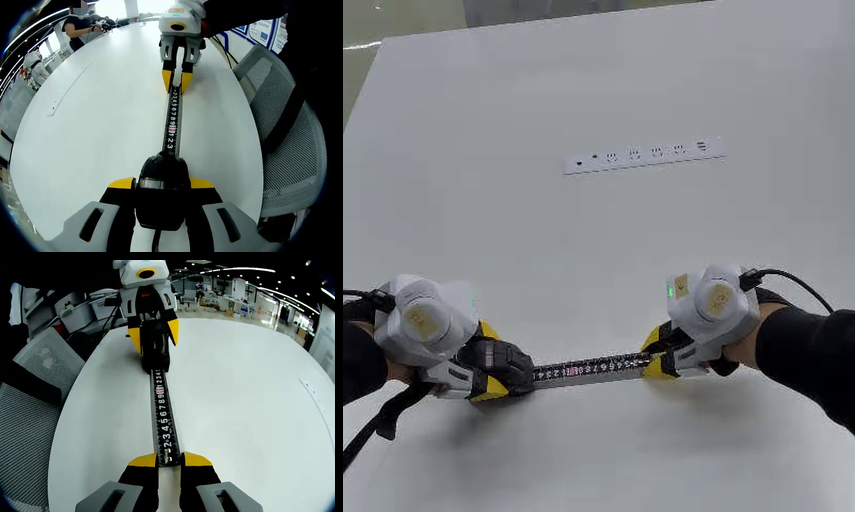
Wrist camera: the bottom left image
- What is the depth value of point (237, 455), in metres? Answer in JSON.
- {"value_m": 0.114}
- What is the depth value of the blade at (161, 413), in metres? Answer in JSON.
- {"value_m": 0.152}
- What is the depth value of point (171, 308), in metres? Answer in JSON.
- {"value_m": 0.199}
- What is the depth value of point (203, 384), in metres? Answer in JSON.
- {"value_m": 0.198}
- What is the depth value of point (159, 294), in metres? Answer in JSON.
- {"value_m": 0.179}
